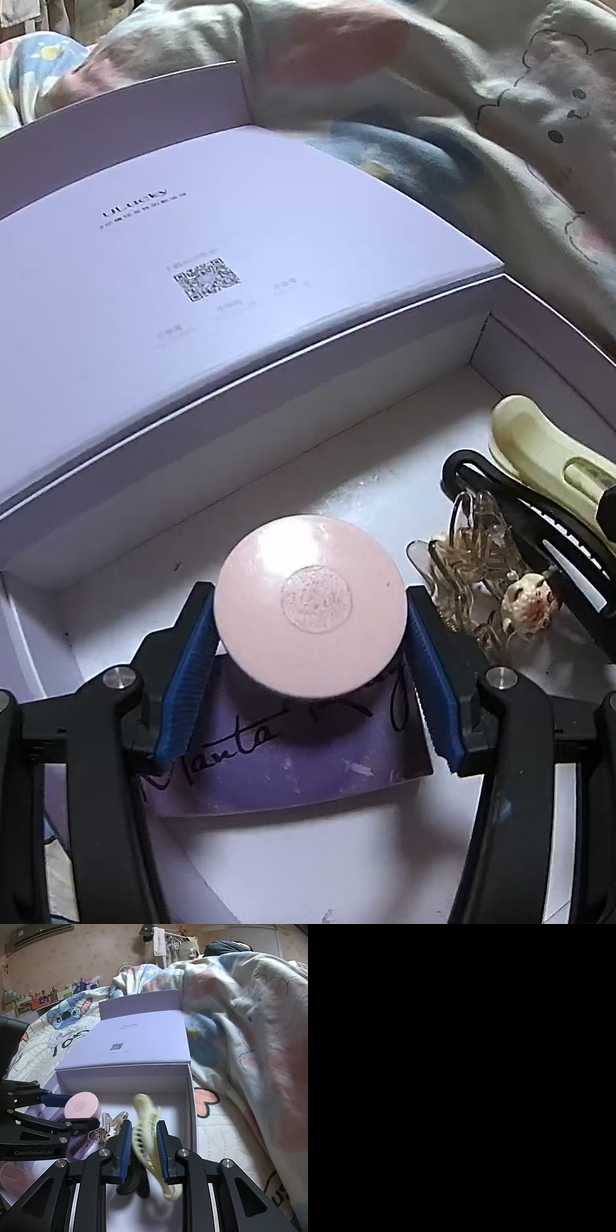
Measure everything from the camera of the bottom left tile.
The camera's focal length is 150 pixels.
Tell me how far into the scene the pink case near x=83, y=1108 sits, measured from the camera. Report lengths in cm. 16.3 cm.
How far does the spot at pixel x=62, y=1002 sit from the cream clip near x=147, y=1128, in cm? 73.7 cm.
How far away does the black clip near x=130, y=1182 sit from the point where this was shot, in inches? 3.9 in.
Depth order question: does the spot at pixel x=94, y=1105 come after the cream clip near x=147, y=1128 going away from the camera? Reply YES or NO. YES.
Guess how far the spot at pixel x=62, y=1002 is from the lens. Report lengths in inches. 21.2 in.
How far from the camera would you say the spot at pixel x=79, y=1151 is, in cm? 14.5 cm.
